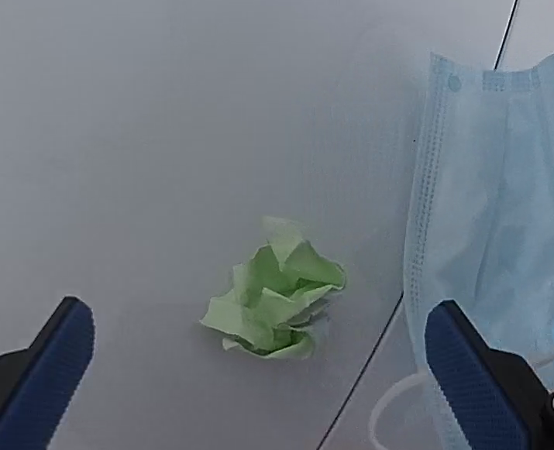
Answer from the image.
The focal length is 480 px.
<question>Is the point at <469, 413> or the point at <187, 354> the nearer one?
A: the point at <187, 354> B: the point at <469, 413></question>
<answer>B</answer>
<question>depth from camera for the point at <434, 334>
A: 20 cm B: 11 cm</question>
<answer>B</answer>
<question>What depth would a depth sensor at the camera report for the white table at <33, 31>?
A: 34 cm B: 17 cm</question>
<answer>B</answer>
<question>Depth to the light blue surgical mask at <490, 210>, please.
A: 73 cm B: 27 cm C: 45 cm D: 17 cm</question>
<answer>D</answer>
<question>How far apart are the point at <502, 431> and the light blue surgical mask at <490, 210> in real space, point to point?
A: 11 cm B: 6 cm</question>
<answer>A</answer>
